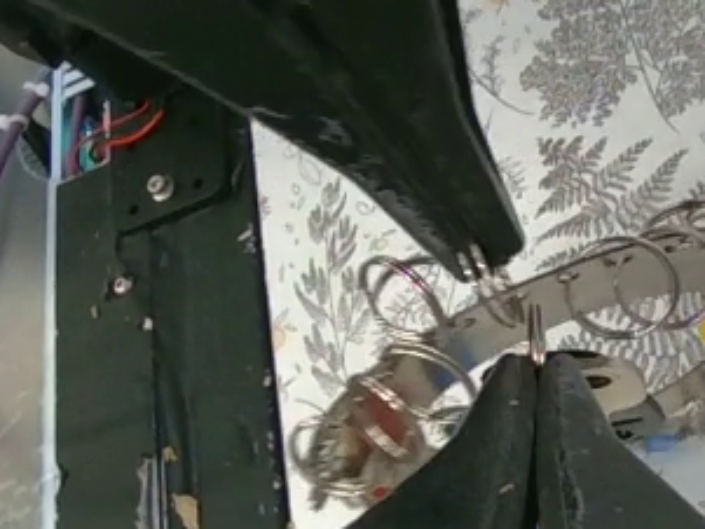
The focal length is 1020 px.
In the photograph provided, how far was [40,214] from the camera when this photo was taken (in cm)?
60.5

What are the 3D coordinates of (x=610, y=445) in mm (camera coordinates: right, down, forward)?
(26, 19, 101)

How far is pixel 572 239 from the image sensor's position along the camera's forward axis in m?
0.436

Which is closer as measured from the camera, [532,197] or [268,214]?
[532,197]

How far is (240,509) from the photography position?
0.470m

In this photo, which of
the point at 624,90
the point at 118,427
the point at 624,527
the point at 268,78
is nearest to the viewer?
the point at 624,527

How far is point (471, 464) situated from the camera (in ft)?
0.323

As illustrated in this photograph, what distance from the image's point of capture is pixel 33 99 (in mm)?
645

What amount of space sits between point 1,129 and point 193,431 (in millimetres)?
257

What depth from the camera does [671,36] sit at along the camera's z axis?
0.449 metres

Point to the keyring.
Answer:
(607, 291)

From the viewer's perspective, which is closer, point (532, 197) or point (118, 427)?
point (532, 197)

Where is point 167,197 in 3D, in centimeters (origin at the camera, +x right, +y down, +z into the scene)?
(-9.3, -3.5, 55.7)

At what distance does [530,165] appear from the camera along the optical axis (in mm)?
461

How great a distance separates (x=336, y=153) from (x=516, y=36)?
0.349 m

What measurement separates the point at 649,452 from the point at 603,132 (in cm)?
14.9

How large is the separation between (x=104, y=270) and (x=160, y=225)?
0.038 m

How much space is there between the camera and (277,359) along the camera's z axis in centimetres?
49.0
